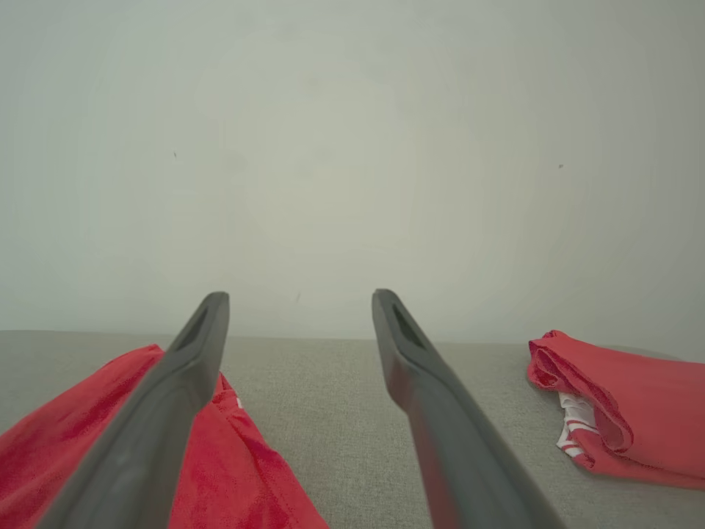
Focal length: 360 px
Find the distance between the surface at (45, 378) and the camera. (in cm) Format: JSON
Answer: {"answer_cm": 33.4}
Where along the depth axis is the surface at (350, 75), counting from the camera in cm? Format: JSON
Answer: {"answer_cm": 54.3}
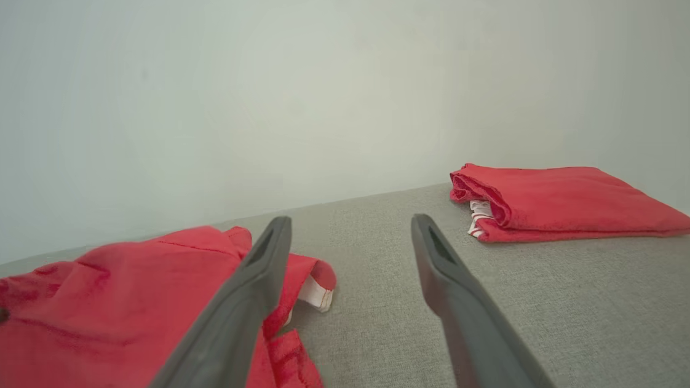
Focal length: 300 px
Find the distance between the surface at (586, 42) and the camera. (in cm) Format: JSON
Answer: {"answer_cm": 55.7}
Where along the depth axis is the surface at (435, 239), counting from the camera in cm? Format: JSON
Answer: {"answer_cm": 9.5}
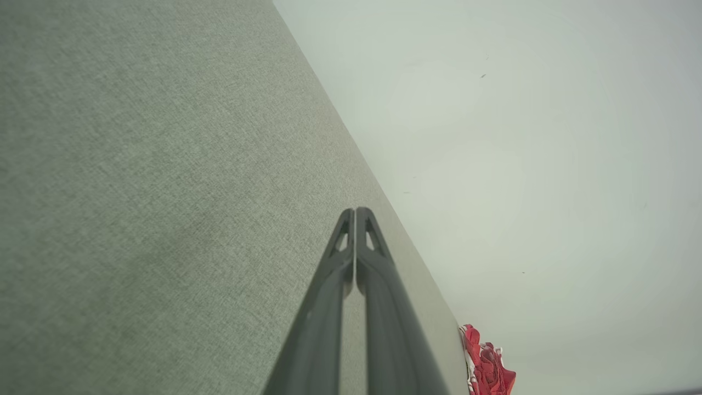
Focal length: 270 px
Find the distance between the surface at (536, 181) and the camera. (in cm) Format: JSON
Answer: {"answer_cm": 64.3}
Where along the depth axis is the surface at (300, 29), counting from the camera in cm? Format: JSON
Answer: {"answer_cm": 51.8}
